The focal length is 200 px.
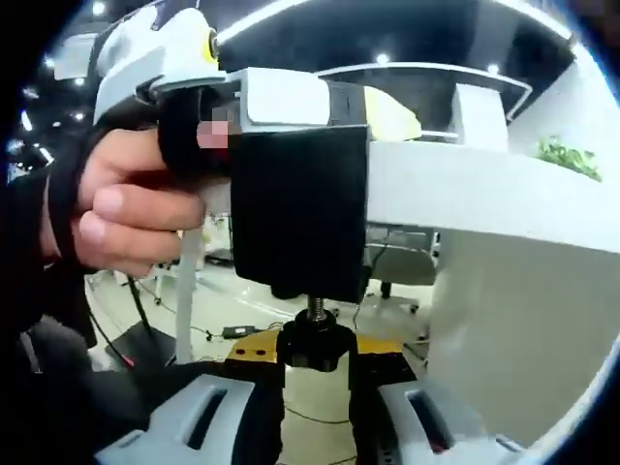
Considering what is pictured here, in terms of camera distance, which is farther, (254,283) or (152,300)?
(254,283)

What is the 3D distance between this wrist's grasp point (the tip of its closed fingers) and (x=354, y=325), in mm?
1039

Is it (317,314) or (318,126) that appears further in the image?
(317,314)

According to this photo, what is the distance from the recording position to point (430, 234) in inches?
44.96

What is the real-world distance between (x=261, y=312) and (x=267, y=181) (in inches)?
50.62

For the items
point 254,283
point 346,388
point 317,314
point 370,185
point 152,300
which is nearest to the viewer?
point 370,185

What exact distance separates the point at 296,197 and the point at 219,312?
1.34 meters

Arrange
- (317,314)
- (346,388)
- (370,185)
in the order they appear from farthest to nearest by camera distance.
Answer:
(346,388) > (317,314) > (370,185)

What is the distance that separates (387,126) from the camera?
0.274ft

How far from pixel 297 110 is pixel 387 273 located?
863 mm

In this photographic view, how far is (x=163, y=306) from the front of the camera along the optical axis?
1039mm

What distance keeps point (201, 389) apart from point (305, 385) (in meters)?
0.85

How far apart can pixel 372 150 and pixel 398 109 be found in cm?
5.5

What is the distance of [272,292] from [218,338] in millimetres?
612

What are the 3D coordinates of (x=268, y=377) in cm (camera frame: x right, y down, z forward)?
(-1.9, 5.4, 6.2)

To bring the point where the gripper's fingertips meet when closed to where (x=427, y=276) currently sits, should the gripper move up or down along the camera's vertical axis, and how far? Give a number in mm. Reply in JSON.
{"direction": "down", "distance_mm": 141}

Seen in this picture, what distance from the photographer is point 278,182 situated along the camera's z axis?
0.06m

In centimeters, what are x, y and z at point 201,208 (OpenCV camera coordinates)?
(-5.7, -1.2, 8.8)

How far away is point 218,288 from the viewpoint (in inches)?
56.78

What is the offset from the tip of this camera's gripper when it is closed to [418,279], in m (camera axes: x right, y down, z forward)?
(0.436, 0.150, 0.696)

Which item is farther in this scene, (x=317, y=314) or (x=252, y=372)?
(x=317, y=314)

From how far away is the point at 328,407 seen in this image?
0.56 meters

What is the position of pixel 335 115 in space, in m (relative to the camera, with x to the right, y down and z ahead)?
(0.007, -0.047, 0.072)

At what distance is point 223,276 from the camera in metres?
1.66

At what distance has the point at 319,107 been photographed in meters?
0.07

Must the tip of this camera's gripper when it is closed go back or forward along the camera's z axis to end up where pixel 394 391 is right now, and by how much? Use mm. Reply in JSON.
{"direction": "back", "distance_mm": 78}

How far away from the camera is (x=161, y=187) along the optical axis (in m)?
0.07
